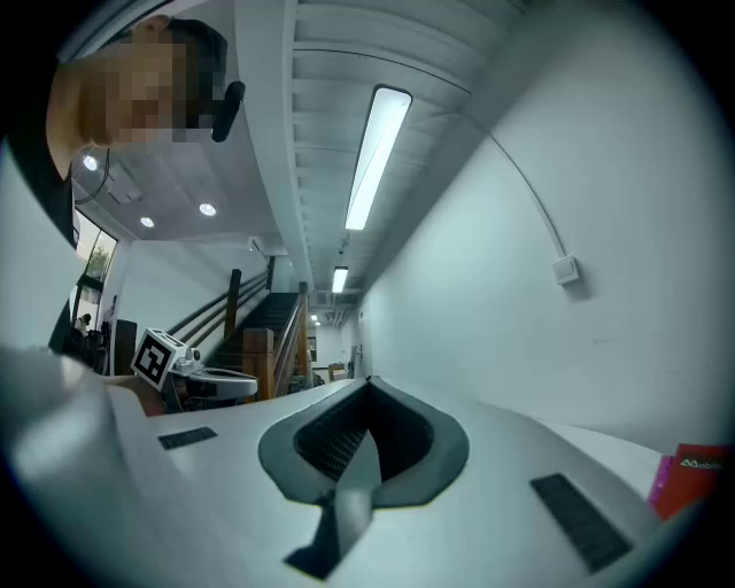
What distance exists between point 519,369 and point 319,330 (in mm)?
4766

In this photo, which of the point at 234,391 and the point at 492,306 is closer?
the point at 234,391

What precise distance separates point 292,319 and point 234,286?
6.182 feet

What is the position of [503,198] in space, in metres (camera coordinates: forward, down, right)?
(0.670, -0.477, 0.670)

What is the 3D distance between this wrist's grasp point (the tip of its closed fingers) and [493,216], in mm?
1028

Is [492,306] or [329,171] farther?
[329,171]

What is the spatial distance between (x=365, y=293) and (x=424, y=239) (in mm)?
2208

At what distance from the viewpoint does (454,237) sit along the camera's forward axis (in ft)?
3.514

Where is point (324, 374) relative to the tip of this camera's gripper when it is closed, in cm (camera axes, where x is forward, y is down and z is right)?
(430.5, 218.2, -122.3)

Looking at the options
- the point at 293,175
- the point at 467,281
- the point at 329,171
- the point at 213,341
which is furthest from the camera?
the point at 213,341

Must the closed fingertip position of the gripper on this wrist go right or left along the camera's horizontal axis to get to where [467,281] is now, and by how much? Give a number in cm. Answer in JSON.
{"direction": "right", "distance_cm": 60.7}

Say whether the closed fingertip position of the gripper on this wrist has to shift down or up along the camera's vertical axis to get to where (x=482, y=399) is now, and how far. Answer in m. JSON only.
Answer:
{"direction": "down", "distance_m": 0.546}

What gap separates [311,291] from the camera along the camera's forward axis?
3587mm

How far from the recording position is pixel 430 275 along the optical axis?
1373 millimetres

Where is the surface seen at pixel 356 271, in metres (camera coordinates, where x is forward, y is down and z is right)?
(3.344, -0.429, -0.248)

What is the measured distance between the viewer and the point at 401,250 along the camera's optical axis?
6.263ft

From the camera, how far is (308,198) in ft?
5.160

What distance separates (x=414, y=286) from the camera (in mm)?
1648

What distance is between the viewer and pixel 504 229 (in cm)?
69.3

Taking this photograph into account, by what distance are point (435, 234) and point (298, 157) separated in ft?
4.212

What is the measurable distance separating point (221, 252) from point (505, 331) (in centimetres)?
384.0

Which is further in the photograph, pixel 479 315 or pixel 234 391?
pixel 479 315

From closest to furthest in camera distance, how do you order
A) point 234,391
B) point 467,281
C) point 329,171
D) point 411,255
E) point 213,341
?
point 234,391, point 467,281, point 329,171, point 411,255, point 213,341

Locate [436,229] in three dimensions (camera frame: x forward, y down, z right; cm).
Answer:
(125.4, -50.4, 52.8)

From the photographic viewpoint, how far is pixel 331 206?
67.59 inches

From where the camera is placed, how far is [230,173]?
1.888m

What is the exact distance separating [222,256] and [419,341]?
3.428 metres
